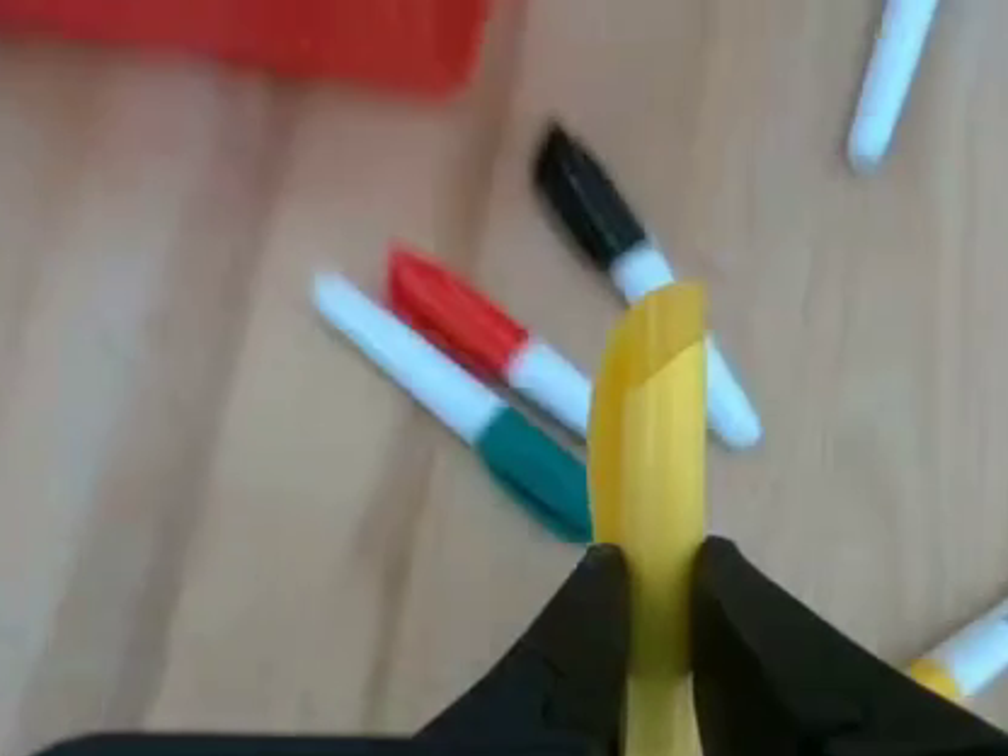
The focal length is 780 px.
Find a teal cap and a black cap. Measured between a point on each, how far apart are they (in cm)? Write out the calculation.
Teal cap: pixel (536, 471), depth: about 17.1 cm
Black cap: pixel (592, 209), depth: about 18.0 cm
Gap across the image: about 6.1 cm
Depth gap = 18.0 - 17.1 = 0.9 cm
Straight-line distance = sqrt(gap across the image^2 + depth gap^2) = sqrt(6.1^2 + 0.9^2) = 6.2 cm
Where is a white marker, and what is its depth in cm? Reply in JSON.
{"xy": [892, 64], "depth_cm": 19.7}
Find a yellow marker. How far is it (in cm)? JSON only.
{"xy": [650, 388], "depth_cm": 9.8}
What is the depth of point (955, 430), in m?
0.19
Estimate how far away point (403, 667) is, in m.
0.17
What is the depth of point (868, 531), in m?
0.19
